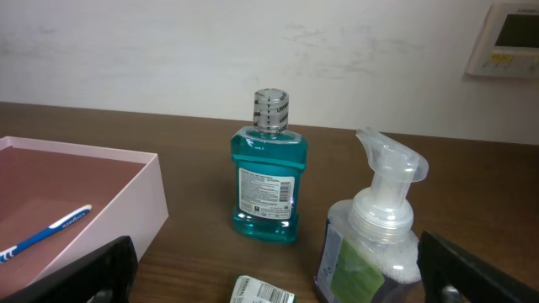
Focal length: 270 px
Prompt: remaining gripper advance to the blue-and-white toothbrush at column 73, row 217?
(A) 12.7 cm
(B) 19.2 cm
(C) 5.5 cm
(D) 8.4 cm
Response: (B) 19.2 cm

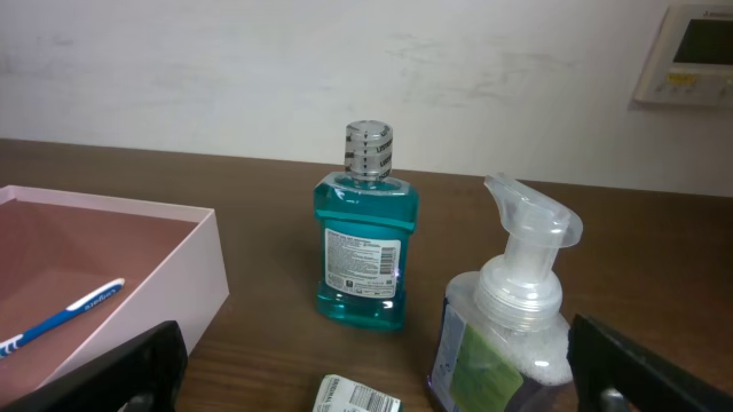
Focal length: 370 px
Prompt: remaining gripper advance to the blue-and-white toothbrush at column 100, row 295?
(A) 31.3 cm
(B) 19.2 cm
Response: (B) 19.2 cm

